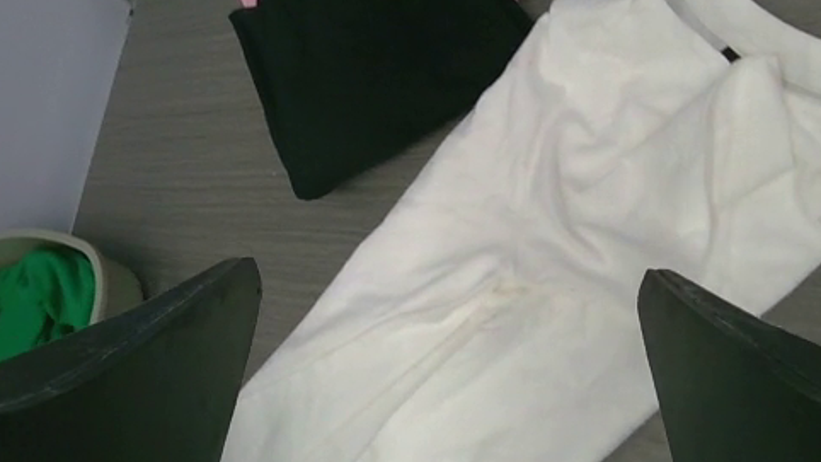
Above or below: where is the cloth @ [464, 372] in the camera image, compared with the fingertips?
In the camera image, the cloth @ [464, 372] is below the fingertips.
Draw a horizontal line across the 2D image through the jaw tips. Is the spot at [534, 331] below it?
Yes.
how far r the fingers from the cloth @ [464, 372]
Something like 32.1 cm.
